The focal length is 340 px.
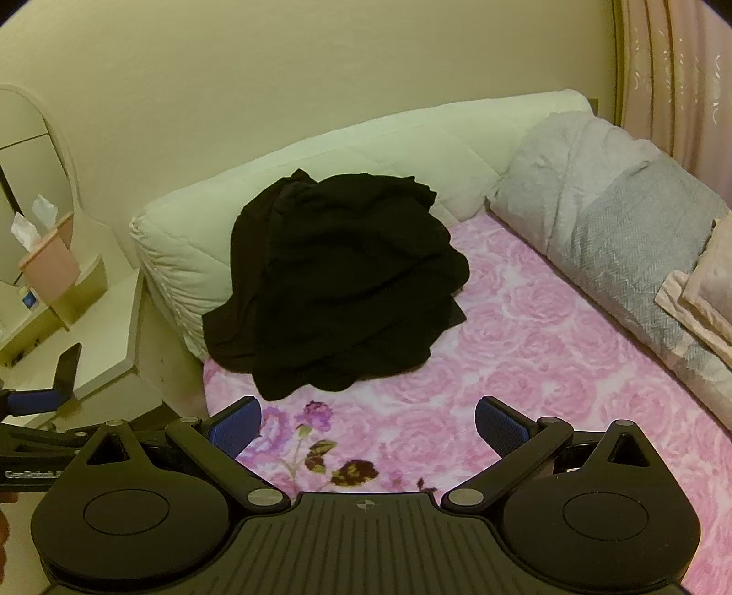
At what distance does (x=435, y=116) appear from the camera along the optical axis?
65.1 cm

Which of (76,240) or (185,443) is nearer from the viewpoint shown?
(185,443)

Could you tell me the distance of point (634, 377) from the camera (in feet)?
1.34

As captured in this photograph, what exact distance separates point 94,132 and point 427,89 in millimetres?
858

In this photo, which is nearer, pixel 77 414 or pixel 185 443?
pixel 185 443

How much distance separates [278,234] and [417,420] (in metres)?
0.36

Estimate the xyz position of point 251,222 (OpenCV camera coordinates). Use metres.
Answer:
(-0.195, -0.174, 0.580)

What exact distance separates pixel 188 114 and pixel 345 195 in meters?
0.45

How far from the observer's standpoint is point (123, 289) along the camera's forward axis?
2.290ft

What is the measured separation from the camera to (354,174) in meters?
0.63

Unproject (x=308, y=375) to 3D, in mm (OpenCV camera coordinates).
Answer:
(-79, 91, 523)

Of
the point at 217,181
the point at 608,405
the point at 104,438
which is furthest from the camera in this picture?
the point at 217,181

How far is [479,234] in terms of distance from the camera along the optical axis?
71.6 centimetres

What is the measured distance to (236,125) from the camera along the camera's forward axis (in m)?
0.66

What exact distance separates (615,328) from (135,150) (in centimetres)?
106.4

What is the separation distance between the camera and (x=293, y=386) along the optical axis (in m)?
0.52

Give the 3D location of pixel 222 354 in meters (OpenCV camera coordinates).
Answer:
(-0.266, 0.072, 0.624)

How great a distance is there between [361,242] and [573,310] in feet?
1.29

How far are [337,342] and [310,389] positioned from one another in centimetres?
9.0

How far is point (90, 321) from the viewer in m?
0.65

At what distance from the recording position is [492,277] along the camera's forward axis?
0.61 metres

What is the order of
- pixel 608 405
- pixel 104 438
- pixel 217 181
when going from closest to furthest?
pixel 104 438 → pixel 608 405 → pixel 217 181

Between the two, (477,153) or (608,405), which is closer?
(608,405)
